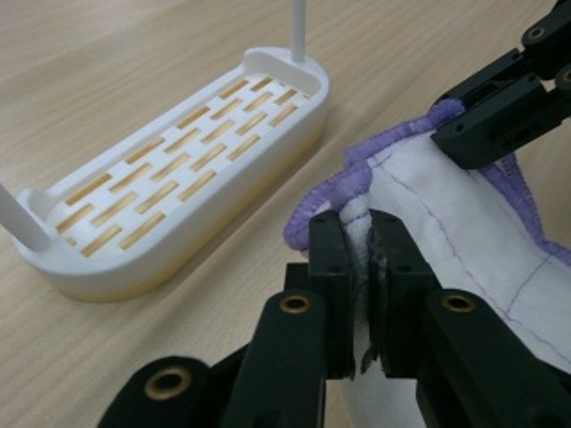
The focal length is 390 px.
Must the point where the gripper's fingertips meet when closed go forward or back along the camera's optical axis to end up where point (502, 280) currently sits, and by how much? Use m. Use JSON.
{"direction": "forward", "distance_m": 0.024}

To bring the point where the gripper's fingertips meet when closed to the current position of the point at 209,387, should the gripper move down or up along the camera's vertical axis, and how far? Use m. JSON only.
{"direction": "down", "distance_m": 0.018}

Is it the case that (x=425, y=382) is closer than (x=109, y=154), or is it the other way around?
(x=425, y=382)

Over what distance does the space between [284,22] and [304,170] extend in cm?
15.4

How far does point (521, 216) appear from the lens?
0.150 m

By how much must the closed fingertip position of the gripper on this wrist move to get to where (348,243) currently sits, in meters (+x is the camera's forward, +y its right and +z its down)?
(-0.015, -0.004, 0.000)

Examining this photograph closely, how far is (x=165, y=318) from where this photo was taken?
157mm

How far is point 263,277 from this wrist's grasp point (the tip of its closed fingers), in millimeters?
65

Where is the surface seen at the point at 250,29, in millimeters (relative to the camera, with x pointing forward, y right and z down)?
(287, -25, -136)

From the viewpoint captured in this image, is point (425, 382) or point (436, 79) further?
point (436, 79)

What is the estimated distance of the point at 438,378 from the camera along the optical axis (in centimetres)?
6.5

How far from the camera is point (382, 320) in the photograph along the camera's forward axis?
0.077 m

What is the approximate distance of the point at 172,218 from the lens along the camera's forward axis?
0.156 meters

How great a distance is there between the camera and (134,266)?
0.148 metres

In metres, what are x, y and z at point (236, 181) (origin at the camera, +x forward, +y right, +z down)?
(0.171, -0.021, -0.014)

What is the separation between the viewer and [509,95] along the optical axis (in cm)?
12.4

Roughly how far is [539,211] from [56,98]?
27.7 centimetres

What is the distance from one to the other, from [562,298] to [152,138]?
0.196m

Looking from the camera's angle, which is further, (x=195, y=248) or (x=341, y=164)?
(x=341, y=164)

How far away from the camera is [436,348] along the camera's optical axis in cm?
6.2

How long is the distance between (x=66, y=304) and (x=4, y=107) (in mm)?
139

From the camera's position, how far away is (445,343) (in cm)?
5.9

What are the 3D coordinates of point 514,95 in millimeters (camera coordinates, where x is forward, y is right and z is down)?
(122, 77, -40)

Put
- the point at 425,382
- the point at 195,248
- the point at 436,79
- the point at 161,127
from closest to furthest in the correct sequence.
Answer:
the point at 425,382
the point at 195,248
the point at 161,127
the point at 436,79

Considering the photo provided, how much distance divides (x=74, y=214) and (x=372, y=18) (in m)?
0.256

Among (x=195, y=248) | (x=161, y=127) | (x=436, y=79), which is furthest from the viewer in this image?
(x=436, y=79)

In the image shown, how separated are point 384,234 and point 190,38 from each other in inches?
9.70
